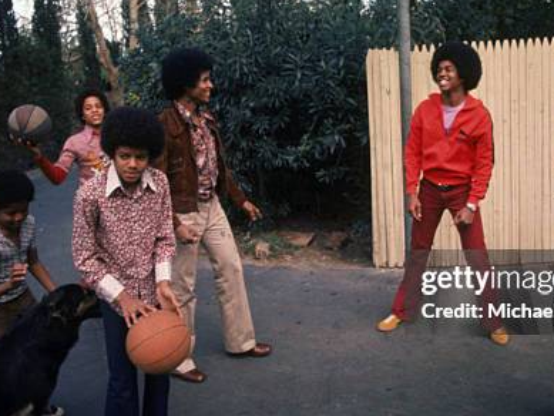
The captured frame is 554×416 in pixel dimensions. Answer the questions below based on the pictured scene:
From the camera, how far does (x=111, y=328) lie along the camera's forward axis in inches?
96.1

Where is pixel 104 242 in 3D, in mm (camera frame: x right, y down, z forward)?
(-702, 142, 2439)

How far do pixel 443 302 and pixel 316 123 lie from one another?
9.18 ft

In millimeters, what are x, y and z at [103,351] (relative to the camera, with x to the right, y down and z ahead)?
(-1123, 930, 3894)

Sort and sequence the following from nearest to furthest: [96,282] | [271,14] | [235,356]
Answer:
[96,282], [235,356], [271,14]

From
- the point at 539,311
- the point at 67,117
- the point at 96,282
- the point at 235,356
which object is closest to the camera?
the point at 96,282

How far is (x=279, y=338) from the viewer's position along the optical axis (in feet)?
12.8

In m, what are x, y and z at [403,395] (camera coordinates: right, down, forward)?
(0.68, 1.00, 3.05)

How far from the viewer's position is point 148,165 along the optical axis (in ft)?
8.28

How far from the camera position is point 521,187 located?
15.9 feet

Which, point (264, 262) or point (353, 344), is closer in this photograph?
point (353, 344)

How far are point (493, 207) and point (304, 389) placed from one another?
2.64 meters

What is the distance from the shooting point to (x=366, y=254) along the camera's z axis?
5.62 m

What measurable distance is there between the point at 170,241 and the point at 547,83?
145 inches

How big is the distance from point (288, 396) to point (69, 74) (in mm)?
9545

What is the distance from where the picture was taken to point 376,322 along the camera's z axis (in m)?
4.02

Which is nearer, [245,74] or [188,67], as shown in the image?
[188,67]

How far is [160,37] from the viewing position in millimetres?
6248

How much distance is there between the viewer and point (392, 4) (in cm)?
556

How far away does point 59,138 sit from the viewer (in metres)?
9.46

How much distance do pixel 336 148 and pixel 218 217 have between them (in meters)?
2.54

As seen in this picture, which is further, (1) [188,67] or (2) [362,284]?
(2) [362,284]

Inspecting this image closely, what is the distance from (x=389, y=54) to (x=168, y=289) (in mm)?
3138
